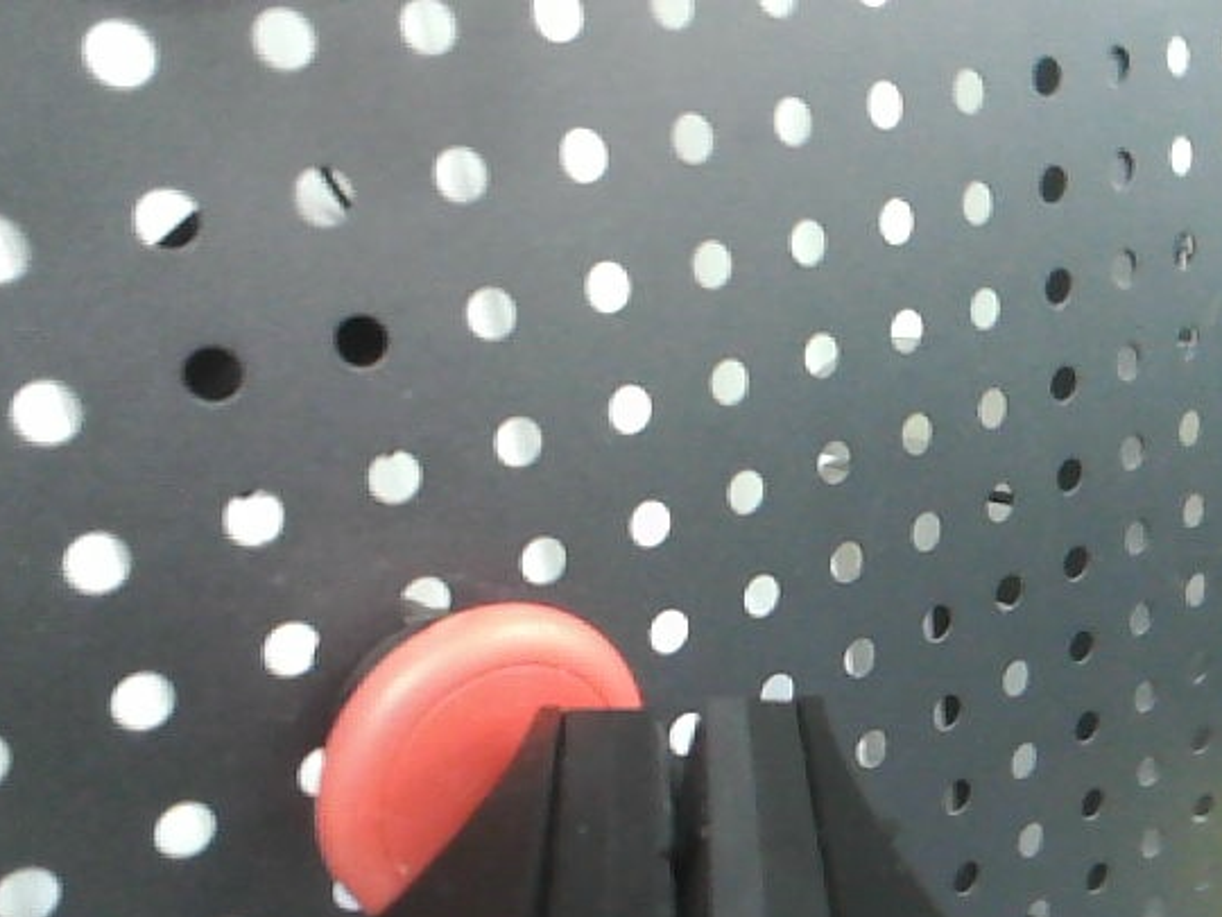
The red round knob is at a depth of 124 mm.
